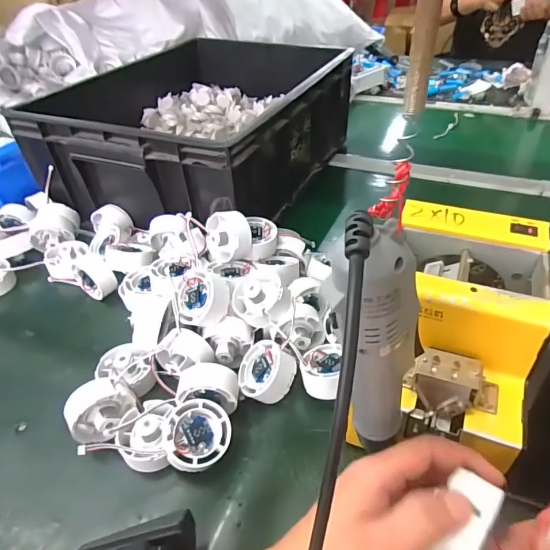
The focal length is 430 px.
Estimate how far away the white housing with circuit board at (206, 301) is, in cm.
42.5
